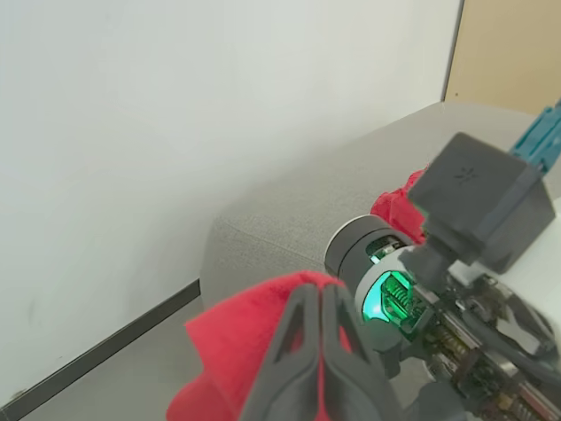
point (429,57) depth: 175 cm
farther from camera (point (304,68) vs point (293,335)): Point (304,68)
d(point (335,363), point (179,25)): 82 cm
